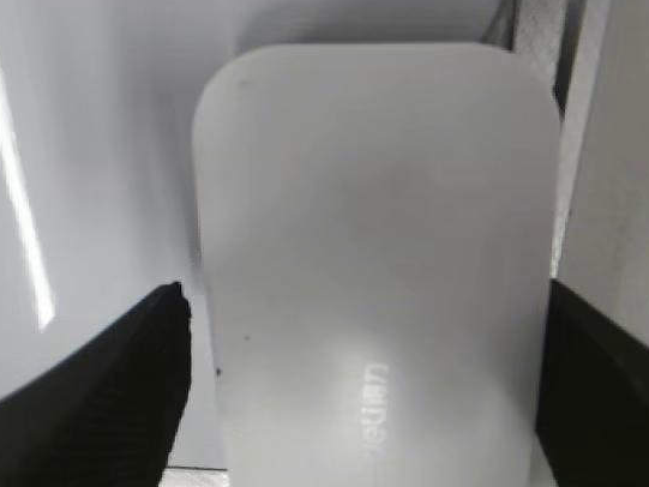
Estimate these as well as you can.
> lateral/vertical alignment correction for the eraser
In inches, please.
0.1 inches to the right, 0.8 inches up
